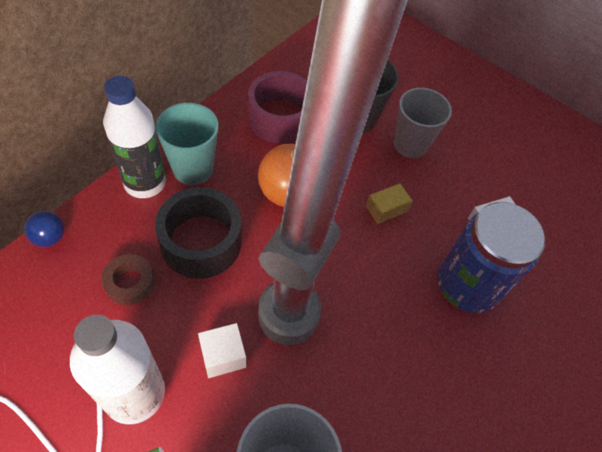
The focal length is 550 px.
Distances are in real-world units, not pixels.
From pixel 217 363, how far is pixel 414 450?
224 millimetres

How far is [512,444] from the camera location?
0.58 meters

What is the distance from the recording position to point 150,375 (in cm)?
50.1

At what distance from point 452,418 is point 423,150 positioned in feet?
1.16

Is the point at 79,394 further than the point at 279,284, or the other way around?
the point at 79,394

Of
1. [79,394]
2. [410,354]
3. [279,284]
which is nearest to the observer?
[279,284]

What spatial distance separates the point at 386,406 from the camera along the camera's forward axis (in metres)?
0.59

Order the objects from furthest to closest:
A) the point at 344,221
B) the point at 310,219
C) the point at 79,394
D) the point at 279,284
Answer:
the point at 344,221
the point at 79,394
the point at 279,284
the point at 310,219

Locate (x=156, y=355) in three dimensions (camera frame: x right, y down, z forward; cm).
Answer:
(-15.7, 14.2, 60.1)

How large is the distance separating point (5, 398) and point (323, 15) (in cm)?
51.0

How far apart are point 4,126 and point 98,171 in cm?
26.5

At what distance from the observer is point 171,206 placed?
646 millimetres

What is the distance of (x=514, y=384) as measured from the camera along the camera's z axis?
617mm

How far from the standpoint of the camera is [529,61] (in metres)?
0.85

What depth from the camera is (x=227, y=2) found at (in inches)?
44.96

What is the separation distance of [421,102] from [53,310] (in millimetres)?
535

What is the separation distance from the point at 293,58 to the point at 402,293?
419 mm

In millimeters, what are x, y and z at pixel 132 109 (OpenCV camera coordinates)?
(-181, -125, 591)

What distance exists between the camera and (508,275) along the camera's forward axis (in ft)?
1.86

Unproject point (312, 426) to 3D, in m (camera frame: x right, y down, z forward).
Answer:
(0.011, 0.183, 0.503)

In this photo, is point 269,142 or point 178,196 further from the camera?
point 269,142

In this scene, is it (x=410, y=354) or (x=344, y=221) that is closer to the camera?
(x=410, y=354)

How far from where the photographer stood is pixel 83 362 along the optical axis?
0.45m
